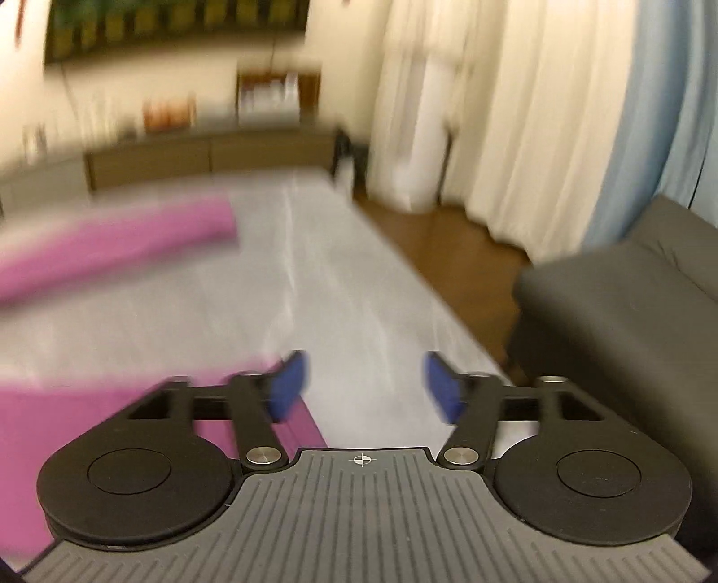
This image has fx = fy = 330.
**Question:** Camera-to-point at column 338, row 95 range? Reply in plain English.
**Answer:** 169 cm from the camera.

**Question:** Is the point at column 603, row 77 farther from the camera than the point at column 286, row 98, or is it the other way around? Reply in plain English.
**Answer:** The point at column 286, row 98 is the more distant one.

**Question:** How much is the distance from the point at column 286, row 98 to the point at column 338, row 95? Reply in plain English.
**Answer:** roughly 52 cm

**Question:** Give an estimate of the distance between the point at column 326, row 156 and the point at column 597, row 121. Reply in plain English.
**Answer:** Looks like 124 cm.

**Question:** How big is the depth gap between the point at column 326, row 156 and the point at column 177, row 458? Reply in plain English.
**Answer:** 142 cm farther.

